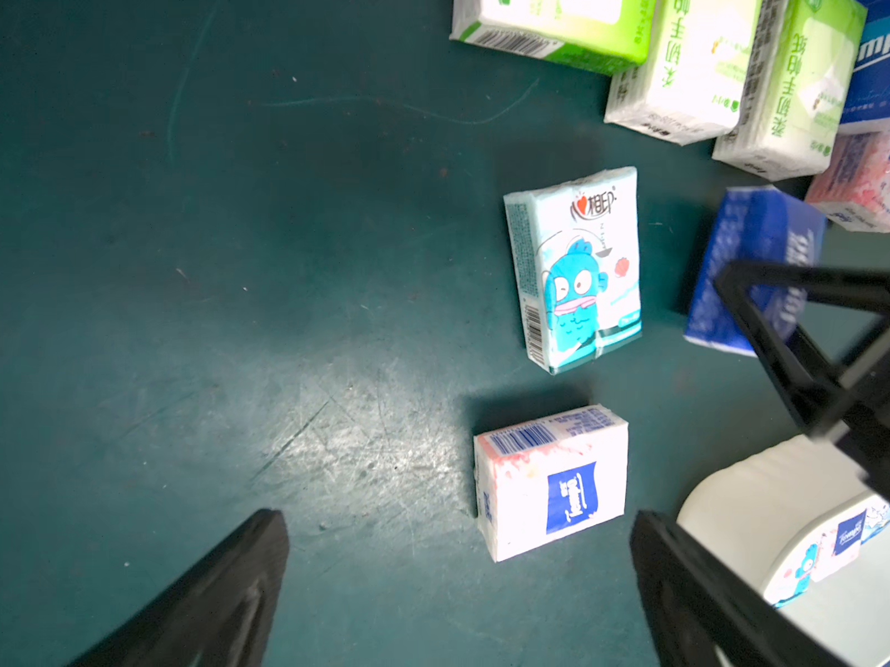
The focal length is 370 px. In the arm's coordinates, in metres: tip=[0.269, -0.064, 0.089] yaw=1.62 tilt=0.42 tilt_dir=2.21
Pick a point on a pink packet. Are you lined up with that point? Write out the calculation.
Pink packet: at (550, 484)
Where the gripper would land: (399, 403)
Gap right in the picture ≈ 0.061 m
Gap up in the picture ≈ -0.035 m
Picture right, in the arm's axes = (cos(yaw), sin(yaw)) = (cos(1.62), sin(1.62)) = (-0.049, 0.999)
Picture up, in the arm's axes = (-sin(yaw), cos(yaw)) = (-0.999, -0.049)
Move = gap right · picture right + gap up · picture up = 0.061 · (-0.049, 0.999) + (-0.035) · (-0.999, -0.049) = (0.032, 0.063) m
New position = tip + move = (0.269, -0.064) + (0.032, 0.063) = (0.301, -0.001) m
Distance to move = √(0.032² + 0.063²) = 0.071 m
Lined up (within 0.02 m)? 0.071 ≥ 0.02, so no
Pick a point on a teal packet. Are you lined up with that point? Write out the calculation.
Teal packet: at (576, 272)
Where the gripper would land: (399, 403)
Gap right in the picture ≈ 0.068 m
Gap up in the picture ≈ 0.055 m
Picture right, in the arm's axes = (cos(yaw), sin(yaw)) = (cos(1.62), sin(1.62)) = (-0.049, 0.999)
Picture up, in the arm's axes = (-sin(yaw), cos(yaw)) = (-0.999, -0.049)
Move = gap right · picture right + gap up · picture up = 0.068 · (-0.049, 0.999) + 0.055 · (-0.999, -0.049) = (-0.058, 0.065) m
New position = tip + move = (0.269, -0.064) + (-0.058, 0.065) = (0.211, 0.001) m
Distance to move = √((-0.058)² + 0.065²) = 0.087 m
Lined up (within 0.02 m)? 0.087 ≥ 0.02, so no
